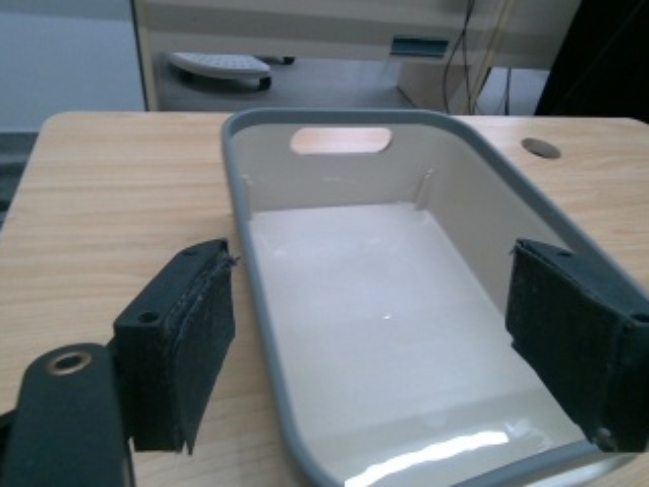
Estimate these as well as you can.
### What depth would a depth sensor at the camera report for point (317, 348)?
Roughly 274 mm

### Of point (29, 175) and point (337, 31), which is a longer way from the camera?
Point (337, 31)

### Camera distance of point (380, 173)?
Roughly 374 mm

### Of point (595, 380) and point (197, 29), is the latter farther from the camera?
Yes

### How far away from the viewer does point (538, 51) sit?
Roughly 1559 mm

